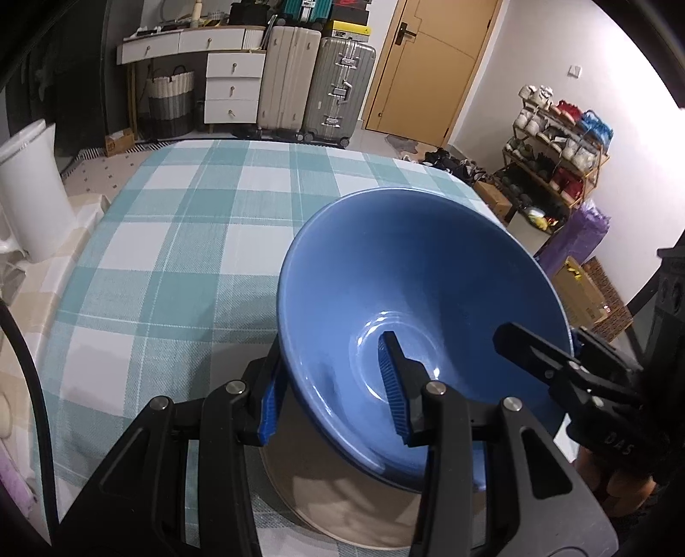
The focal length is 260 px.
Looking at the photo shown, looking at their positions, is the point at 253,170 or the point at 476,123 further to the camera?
the point at 476,123

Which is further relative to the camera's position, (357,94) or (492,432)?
(357,94)

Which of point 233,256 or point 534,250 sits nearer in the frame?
point 233,256

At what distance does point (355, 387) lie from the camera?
0.150 m

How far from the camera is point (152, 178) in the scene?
38.9 cm

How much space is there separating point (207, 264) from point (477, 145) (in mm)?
3245

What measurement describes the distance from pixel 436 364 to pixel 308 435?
0.382 ft

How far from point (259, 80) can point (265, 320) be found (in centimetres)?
193.6

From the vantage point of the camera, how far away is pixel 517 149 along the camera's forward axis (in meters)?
1.615

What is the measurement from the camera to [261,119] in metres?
1.735

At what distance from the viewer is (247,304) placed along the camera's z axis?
0.897 feet

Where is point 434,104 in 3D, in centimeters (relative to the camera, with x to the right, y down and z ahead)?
(118.0, -193.3, 252.5)

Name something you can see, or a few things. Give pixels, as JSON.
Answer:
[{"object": "beige plate", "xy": [343, 506]}]

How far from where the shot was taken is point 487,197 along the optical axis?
5.509ft

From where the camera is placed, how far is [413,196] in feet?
0.594

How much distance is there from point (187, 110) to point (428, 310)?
233.0 cm

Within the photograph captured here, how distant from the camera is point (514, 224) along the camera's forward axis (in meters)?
1.348

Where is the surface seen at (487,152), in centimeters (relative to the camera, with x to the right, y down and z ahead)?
(171.9, -129.4, 239.0)
